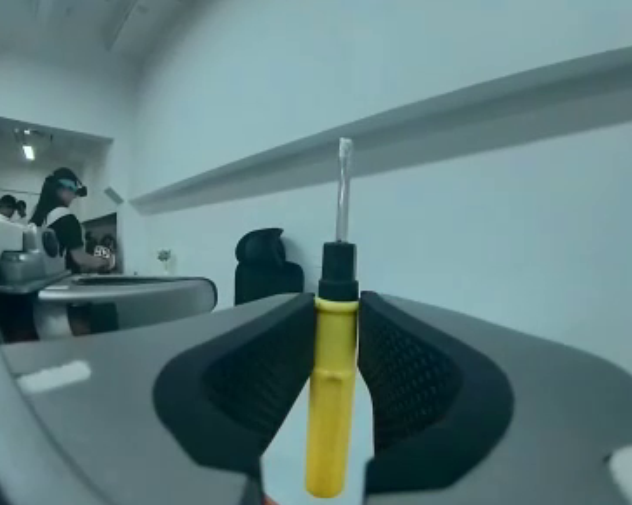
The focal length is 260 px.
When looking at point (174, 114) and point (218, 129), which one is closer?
point (218, 129)

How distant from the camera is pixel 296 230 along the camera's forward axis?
44.77 inches

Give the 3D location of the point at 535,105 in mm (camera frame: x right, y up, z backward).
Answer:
(631, 379, -517)

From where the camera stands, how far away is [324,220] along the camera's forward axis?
1.040 m

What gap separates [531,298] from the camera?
2.047 ft

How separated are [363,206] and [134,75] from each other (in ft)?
9.752

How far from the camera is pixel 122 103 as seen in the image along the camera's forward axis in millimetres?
2132

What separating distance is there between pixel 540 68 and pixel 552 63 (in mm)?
34

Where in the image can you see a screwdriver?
(333, 378)

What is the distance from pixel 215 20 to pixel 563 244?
2.096 metres

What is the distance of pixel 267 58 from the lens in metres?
0.938

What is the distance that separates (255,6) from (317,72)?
2.373 feet

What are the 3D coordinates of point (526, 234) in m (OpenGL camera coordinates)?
(0.578, 0.016, -0.609)

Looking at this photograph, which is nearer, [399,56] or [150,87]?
[399,56]

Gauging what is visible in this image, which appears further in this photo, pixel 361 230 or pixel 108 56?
pixel 108 56

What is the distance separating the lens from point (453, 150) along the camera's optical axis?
0.697 metres

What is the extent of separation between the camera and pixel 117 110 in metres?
2.117

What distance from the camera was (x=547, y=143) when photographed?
0.524 m
